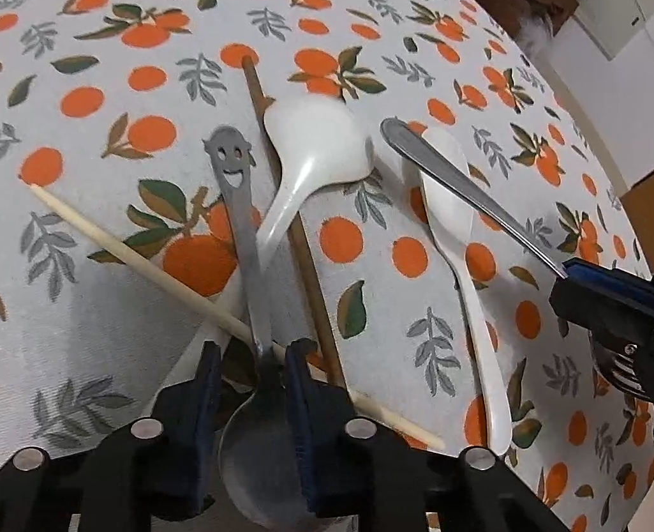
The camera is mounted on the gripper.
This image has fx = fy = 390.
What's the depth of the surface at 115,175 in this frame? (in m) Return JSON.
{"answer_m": 0.142}
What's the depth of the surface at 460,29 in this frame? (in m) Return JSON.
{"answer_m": 0.294}
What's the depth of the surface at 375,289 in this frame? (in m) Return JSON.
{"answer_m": 0.165}
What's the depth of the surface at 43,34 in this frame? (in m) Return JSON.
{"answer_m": 0.154}
